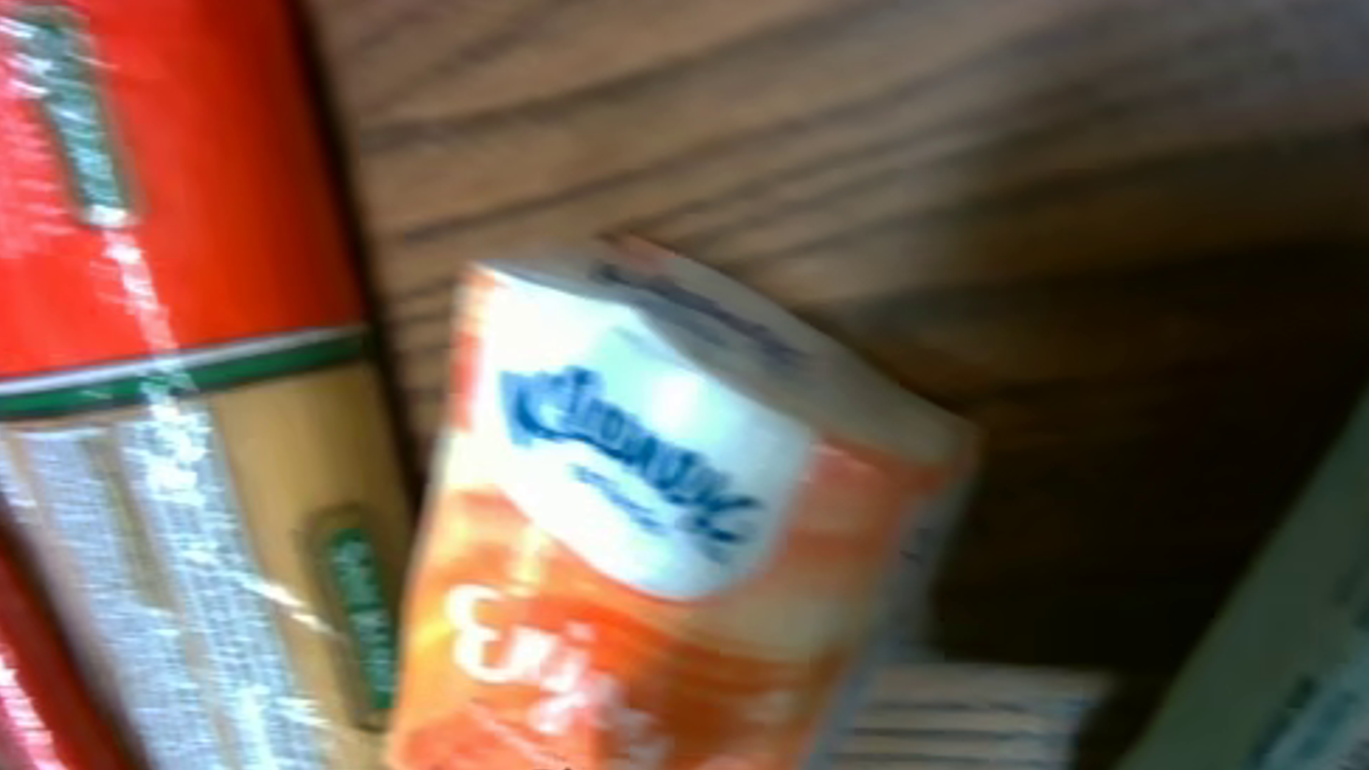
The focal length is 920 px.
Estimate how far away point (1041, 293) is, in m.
0.09
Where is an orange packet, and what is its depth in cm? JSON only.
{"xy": [698, 481], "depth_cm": 8.8}
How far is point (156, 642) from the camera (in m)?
0.13
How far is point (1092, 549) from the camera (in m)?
0.10
